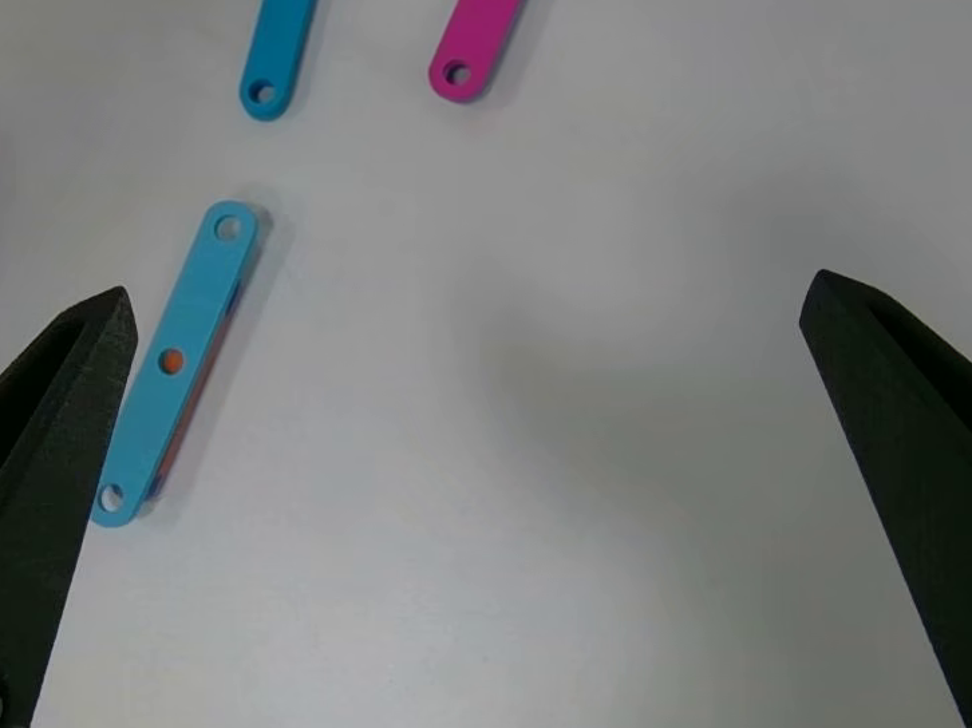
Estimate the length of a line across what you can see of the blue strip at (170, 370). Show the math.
Actual size ≈ 11.8 cm
Edges: (105, 525), (241, 204)
Size in pixels = √((241 - 105)² + (525 - 204)²) = 349 px
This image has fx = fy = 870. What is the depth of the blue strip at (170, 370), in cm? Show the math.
Distance = focal length × actual size / size in pixels = 870 × 11.8 / 349 = 29.4 cm
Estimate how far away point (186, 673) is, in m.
0.29
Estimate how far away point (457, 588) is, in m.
0.28
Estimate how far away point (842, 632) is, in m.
0.26
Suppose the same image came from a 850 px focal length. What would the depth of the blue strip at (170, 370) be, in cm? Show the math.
Distance = focal length × actual size / size in pixels = 850 × 11.8 / 349 = 28.7 cm
